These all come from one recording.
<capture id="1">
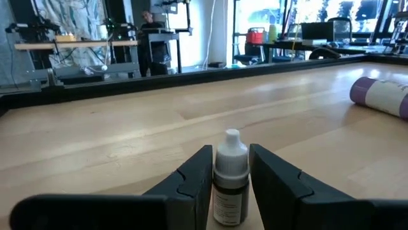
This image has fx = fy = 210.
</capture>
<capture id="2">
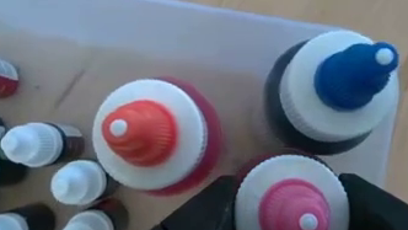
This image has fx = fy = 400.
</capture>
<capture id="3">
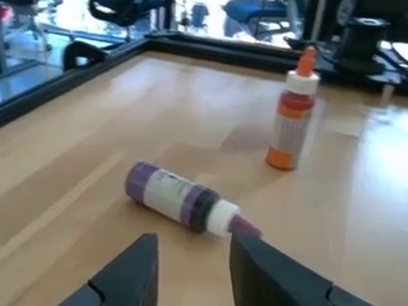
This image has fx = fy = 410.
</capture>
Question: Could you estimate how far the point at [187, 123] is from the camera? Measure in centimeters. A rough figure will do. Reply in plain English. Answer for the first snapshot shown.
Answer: Depth: 22 centimetres.

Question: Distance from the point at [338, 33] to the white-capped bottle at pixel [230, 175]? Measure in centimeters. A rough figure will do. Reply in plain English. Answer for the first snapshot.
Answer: About 262 centimetres, straight-line.

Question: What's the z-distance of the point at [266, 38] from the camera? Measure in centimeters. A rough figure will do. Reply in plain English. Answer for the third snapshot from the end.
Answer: The depth is 255 centimetres.

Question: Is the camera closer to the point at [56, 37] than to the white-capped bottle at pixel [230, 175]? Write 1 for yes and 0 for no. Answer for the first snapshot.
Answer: 0

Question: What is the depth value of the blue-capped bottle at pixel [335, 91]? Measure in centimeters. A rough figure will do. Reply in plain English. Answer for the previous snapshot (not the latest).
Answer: It's roughly 10 centimetres from the lens.

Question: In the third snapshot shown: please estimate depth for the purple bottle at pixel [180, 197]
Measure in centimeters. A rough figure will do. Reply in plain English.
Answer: About 32 centimetres.

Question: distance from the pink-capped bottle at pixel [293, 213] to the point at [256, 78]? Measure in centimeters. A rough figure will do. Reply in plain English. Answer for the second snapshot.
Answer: Estimated: 12 centimetres.

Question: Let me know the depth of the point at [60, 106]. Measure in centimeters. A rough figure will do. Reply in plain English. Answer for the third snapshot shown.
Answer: I'd estimate 52 centimetres.

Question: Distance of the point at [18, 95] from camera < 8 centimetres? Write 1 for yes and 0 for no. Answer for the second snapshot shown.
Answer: 0

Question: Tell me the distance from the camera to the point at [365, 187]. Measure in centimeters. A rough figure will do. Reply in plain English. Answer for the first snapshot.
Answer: Approximately 13 centimetres.

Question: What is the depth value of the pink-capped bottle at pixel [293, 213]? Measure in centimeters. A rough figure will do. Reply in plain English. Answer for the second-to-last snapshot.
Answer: 8 centimetres, roughly.

